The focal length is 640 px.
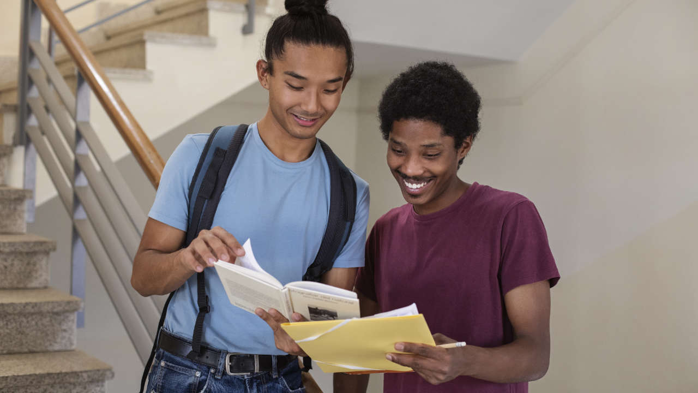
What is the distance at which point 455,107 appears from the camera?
50.4 inches

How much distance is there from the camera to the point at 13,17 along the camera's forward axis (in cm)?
422

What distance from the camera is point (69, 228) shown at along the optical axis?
4070 mm

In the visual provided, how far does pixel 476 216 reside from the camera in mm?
1246

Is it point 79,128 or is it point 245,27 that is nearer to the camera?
point 79,128

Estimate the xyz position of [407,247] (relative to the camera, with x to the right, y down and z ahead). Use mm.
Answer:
(121, 107, 1337)

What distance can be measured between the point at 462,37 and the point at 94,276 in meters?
2.70

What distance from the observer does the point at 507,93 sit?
11.9 feet

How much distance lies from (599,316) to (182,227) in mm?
2465

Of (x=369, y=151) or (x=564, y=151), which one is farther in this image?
(x=369, y=151)

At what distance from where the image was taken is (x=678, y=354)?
2672 millimetres

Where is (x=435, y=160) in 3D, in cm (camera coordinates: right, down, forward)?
(17, -7, 126)

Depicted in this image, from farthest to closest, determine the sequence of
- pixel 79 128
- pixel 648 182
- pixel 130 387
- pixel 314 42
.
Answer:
1. pixel 130 387
2. pixel 648 182
3. pixel 79 128
4. pixel 314 42

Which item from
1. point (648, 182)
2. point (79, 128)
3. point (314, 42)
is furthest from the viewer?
point (648, 182)

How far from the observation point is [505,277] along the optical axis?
46.6 inches

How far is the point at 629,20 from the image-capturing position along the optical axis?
9.45 feet

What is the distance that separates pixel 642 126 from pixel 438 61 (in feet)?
5.80

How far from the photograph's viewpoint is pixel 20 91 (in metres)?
2.91

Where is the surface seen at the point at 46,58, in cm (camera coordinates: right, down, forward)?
(-128, -58, 270)

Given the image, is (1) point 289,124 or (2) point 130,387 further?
(2) point 130,387

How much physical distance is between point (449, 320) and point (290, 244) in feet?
1.13

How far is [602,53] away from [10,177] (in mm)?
2835

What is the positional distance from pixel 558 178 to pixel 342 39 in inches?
91.1
